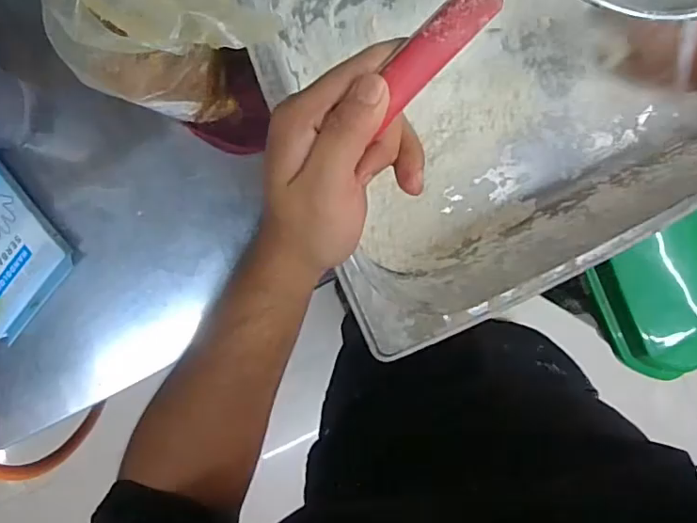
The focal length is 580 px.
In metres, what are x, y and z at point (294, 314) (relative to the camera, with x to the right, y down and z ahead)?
(-0.031, 0.030, 0.325)

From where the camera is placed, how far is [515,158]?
0.492 metres

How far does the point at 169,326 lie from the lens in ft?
1.621

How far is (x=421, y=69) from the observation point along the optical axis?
264 millimetres

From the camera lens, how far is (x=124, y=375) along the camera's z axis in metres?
0.507

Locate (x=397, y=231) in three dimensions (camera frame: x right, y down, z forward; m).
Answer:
(0.040, -0.025, 0.476)

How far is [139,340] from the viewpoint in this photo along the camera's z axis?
49.6 centimetres

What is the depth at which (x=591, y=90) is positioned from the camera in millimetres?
486

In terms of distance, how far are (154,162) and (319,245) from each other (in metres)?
0.269

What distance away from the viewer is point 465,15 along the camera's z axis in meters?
0.259

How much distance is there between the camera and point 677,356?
0.672 m

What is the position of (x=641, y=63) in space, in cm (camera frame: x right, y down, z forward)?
(22.0, -14.4, 37.5)

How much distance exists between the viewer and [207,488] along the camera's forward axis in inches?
14.67
